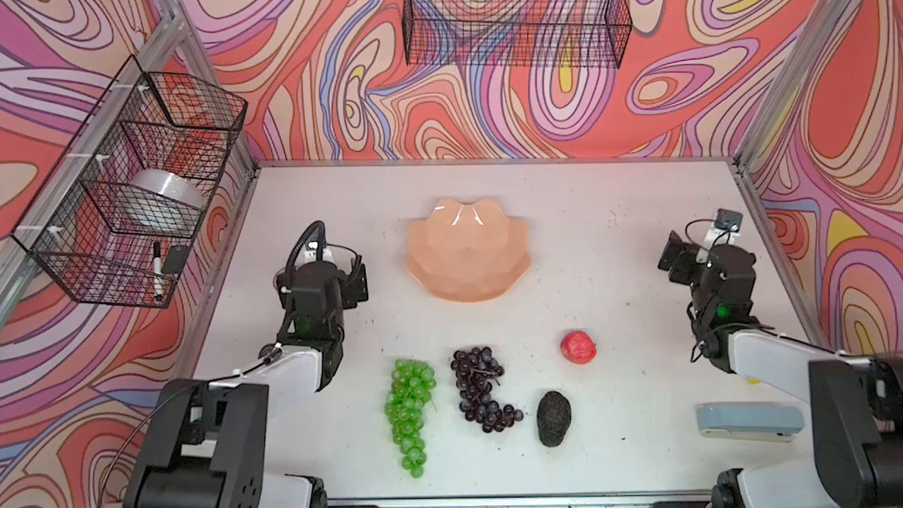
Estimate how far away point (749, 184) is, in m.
1.266
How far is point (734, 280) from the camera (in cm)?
69.6
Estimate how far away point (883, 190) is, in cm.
85.1
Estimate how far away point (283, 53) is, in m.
1.054
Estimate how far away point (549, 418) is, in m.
0.812
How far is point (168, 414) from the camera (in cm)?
45.5
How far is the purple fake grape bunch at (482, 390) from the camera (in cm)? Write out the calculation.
Physical span ≈ 13.8 cm
Edge pixels: (465, 349), (499, 431)
Span in the image = √((499 − 465)² + (431 − 349)²) = 89 px
Focal length ≈ 520 px
Depth = focal length × physical span / span in the image = 520 × 13.8 / 89 = 80.6 cm
